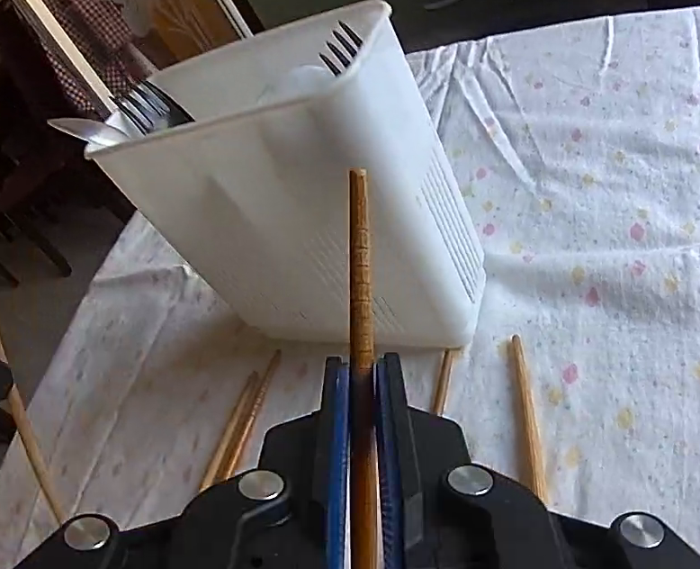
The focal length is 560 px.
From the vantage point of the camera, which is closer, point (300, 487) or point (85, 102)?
point (300, 487)

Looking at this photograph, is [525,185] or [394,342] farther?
[525,185]

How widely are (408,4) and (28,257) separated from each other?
2.09 meters

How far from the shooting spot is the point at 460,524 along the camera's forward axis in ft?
0.26

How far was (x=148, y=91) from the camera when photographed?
25.0 cm

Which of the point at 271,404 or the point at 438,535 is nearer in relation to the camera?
the point at 438,535

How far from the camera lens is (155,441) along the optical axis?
12.64 inches

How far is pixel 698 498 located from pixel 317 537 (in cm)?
17.8

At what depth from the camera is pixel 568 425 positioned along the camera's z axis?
0.22m

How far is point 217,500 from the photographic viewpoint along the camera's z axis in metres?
0.08

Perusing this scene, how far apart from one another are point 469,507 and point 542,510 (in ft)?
0.04

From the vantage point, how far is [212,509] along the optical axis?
3.01 inches

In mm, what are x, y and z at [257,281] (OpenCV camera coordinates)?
(-45, -1, 269)

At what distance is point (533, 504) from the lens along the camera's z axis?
0.08 meters

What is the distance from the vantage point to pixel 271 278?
0.860 feet

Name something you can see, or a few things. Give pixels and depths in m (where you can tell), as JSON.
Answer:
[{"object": "basket", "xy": [304, 226], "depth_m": 0.217}, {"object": "carved reddish chopstick", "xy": [360, 271]}, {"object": "white flowered cloth", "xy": [673, 280], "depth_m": 0.231}]

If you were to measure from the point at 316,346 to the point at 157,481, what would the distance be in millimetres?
126

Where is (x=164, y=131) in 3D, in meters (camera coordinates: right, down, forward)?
(-0.069, -0.056, 0.192)
